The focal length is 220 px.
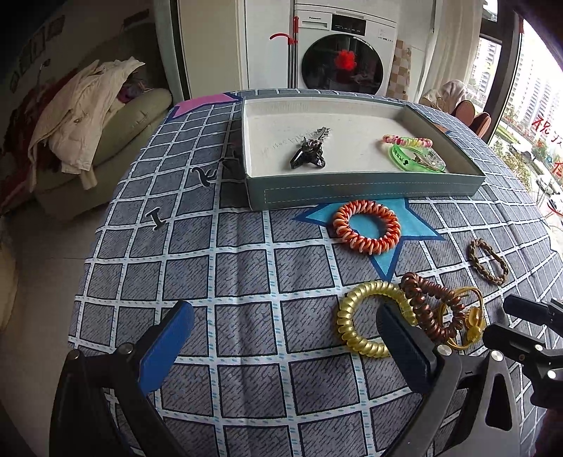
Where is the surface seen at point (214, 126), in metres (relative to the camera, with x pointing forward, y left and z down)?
(0.283, 0.105, -0.172)

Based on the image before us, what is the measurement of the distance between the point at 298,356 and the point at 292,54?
3.797 ft

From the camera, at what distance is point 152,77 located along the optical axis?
73.2 cm

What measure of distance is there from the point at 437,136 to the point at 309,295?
0.319 meters

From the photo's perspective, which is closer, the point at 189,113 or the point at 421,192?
the point at 421,192

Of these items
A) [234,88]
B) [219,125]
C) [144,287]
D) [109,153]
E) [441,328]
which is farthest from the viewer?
[234,88]

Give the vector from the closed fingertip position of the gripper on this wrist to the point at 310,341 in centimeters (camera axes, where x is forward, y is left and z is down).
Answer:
(-1.2, -1.6, 2.6)

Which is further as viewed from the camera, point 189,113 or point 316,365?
point 189,113

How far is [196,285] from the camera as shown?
142mm

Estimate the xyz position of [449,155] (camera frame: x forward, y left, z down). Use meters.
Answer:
(0.233, -0.244, -0.125)

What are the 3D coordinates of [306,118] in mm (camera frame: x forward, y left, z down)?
(287, -34, -183)

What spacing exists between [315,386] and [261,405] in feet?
0.107

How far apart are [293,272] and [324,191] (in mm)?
71

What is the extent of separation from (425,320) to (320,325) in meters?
0.070

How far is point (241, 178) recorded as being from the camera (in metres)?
0.204

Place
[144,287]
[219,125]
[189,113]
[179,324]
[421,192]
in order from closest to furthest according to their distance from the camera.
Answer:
[179,324], [144,287], [421,192], [219,125], [189,113]

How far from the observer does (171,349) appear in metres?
0.077

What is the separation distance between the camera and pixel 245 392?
101 mm

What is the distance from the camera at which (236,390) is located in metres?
0.102

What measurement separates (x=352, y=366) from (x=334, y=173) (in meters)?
0.132

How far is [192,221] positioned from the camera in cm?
17.4

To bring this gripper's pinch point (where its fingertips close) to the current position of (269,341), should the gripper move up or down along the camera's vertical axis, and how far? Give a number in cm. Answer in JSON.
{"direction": "down", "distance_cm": 2.5}

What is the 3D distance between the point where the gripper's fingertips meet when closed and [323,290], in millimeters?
28

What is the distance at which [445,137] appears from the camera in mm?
234

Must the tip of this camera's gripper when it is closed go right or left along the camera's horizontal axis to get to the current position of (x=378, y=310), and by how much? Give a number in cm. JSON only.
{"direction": "right", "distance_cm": 4.9}

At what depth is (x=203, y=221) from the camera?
0.175m

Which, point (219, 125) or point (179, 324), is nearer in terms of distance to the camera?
point (179, 324)
